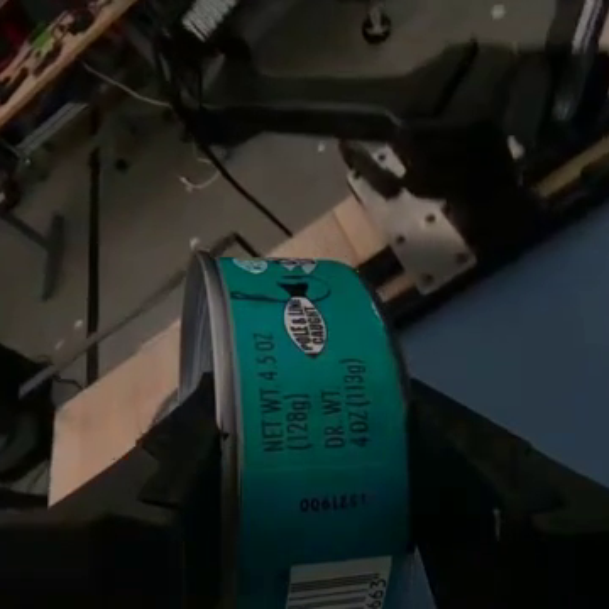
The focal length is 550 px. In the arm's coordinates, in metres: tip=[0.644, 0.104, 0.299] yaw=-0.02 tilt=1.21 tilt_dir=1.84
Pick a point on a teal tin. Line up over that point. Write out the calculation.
Teal tin: pixel (286, 335)
Going straight down, the gripper lands at: (331, 404)
Error right in the image ≈ 0.007 m, ignoring height (the point only appears left of the landing spot because of the viewpoint)
Error up in the image ≈ -0.002 m
Image right, in the arm's axes = (cos(yaw), sin(yaw)) = (cos(-0.02), sin(-0.02)) = (1.000, -0.020)
Image up, in the arm's axes = (-sin(yaw), cos(yaw)) = (0.020, 1.000)
Move = error right × image right + error up × image up = 0.007 × (1.000, -0.020) + (-0.002) × (0.020, 1.000) = (0.007, -0.002) m
Goal = tip + move = (0.644, 0.104) + (0.007, -0.002) = (0.651, 0.102) m
Distance to move = √(0.007² + (-0.002)²) = 0.007 m
Lined up before moving (within 0.02 m)? 0.007 < 0.02, so yes
